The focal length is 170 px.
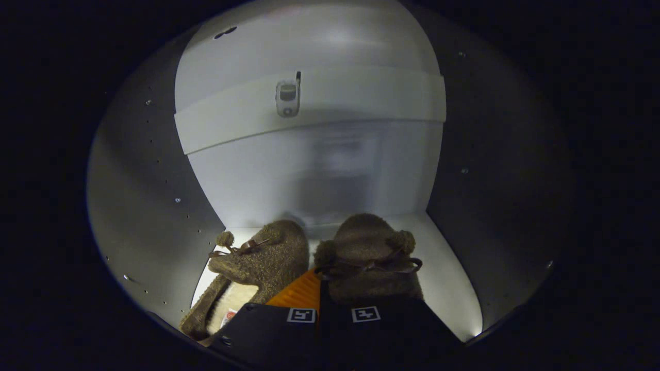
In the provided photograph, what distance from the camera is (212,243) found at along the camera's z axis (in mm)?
209

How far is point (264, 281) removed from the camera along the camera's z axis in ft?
0.365

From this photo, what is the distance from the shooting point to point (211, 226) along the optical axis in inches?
8.48

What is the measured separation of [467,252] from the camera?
0.439 feet

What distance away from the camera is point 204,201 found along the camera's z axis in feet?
0.675

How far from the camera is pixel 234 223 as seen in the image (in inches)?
9.58

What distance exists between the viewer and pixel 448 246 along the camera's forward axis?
16.9 centimetres
